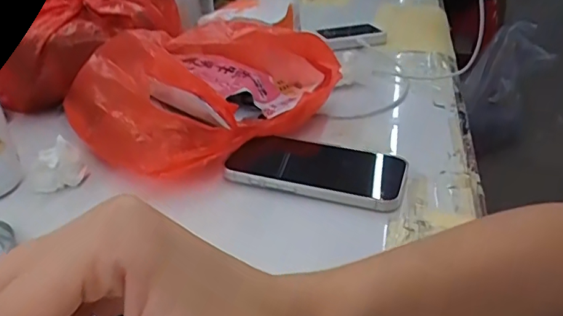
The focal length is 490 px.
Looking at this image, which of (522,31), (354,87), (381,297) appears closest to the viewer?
(381,297)

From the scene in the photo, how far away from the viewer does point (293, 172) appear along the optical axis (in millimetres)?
492

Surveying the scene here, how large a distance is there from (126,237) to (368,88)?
474mm

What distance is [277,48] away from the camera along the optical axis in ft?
1.671

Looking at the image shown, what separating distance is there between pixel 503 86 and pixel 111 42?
1277 millimetres

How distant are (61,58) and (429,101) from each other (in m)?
0.388

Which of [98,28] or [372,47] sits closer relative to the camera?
[98,28]

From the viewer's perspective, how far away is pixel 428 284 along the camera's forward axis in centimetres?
21.2

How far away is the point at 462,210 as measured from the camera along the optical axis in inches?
14.62

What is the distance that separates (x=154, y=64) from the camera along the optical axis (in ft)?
1.317

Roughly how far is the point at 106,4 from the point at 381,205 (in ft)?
1.151

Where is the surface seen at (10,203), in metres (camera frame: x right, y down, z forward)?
(-0.224, 0.037, 0.403)

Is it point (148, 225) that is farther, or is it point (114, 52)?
point (114, 52)

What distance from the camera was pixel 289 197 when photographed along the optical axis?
396mm

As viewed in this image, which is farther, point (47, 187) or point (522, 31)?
point (522, 31)

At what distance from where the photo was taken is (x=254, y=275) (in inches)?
6.48

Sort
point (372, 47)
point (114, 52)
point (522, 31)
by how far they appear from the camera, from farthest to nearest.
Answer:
1. point (522, 31)
2. point (372, 47)
3. point (114, 52)

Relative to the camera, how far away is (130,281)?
13.5 cm

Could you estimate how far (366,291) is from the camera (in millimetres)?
198

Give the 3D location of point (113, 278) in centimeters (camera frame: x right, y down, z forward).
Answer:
(-4.6, 3.3, 13.4)

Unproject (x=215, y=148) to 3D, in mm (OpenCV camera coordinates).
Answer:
(-54, -8, 405)

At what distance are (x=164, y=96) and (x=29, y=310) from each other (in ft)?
1.211

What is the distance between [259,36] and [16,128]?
0.288 meters
